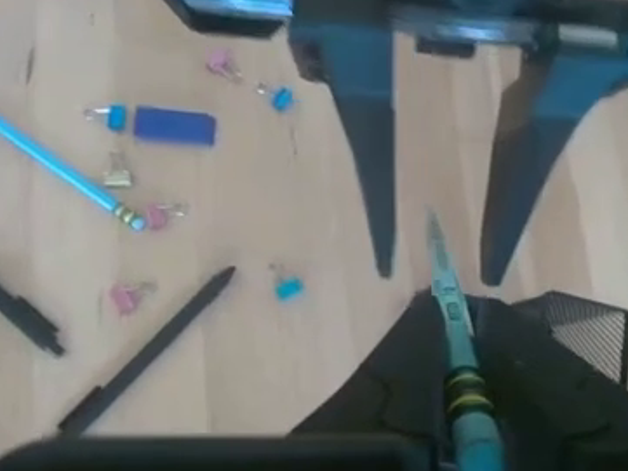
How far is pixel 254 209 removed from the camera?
38.8 centimetres

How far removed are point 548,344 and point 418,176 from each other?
333mm

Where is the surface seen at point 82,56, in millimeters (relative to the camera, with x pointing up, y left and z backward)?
(118, 150, -402)

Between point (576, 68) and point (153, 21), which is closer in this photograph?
point (576, 68)

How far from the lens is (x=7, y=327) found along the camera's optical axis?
355 mm

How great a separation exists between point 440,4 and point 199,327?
259mm

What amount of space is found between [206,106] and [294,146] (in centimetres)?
6.5

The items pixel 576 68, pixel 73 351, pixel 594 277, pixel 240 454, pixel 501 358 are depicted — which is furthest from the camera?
pixel 594 277

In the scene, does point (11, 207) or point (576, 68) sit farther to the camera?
point (11, 207)

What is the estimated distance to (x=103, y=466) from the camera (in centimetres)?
3.7

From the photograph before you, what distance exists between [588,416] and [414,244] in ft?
1.11

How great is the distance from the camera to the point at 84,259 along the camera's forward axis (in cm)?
36.9

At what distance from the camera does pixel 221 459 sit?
0.04 metres

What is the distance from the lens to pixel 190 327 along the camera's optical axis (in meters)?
0.36

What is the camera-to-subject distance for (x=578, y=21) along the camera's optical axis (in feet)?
0.53

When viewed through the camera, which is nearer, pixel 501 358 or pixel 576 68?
pixel 501 358

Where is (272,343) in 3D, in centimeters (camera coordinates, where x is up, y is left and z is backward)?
(-6.9, 2.5, -36.8)

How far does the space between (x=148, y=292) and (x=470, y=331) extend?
299 mm

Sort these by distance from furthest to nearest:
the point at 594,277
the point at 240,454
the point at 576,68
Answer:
the point at 594,277, the point at 576,68, the point at 240,454

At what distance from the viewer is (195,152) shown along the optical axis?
0.39 m

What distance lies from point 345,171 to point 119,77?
16.2cm

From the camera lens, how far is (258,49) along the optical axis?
0.42 metres

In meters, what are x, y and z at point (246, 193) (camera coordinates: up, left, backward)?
(0.028, 0.044, -0.391)
